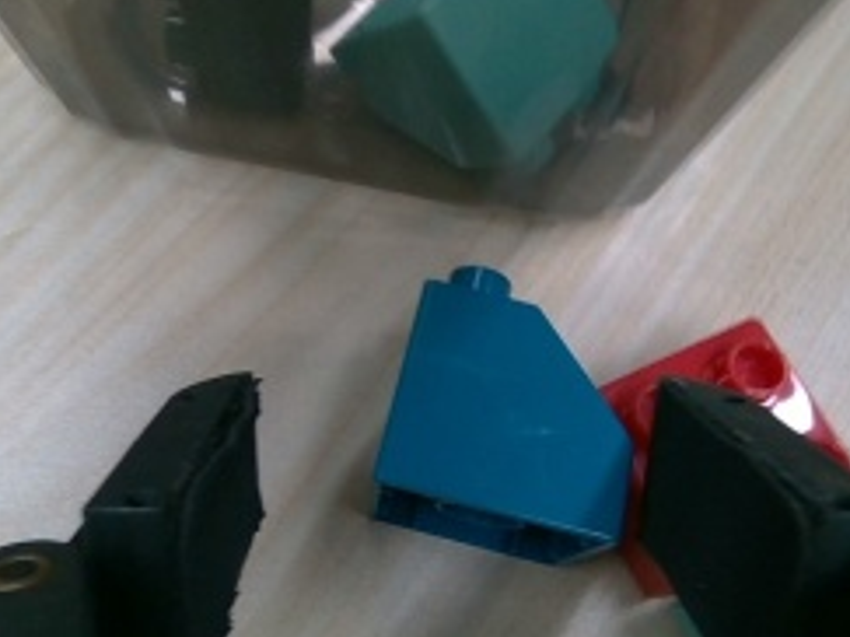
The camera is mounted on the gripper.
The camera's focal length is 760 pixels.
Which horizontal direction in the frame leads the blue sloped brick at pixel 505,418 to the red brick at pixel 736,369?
Right.
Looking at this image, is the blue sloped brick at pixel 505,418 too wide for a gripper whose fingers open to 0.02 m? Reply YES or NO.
YES.
